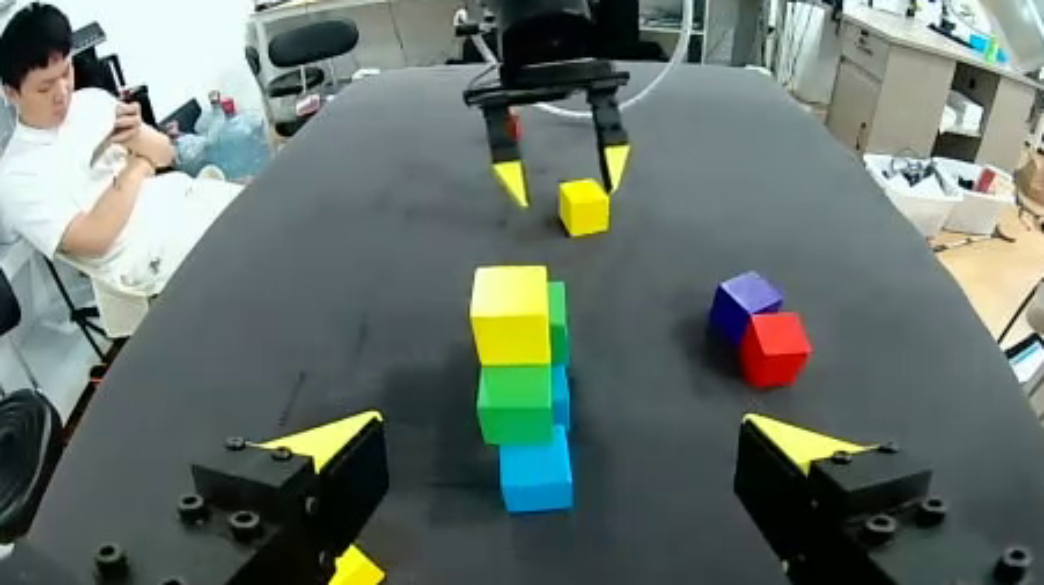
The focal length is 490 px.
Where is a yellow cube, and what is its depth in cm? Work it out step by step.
Pixel: (508, 297)
Endpoints: (510, 267), (510, 364)
Span in the image = 364 - 267 = 97 px
Real span ≈ 4.1 cm
Depth = focal length × real span / span in the image = 490 × 4.1 / 97 = 20.7 cm
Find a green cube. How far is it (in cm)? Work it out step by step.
Pixel: (515, 401)
Endpoints: (478, 405), (552, 405)
Span in the image = 552 - 478 = 74 px
Real span ≈ 3.0 cm
Depth = focal length × real span / span in the image = 490 × 3.0 / 74 = 19.9 cm
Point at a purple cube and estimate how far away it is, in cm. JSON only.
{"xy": [746, 297], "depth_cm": 27.4}
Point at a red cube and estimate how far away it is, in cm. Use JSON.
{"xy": [776, 343], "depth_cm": 24.5}
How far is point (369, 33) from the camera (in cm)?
253.5
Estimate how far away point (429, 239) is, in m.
0.375
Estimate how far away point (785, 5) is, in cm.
222.0
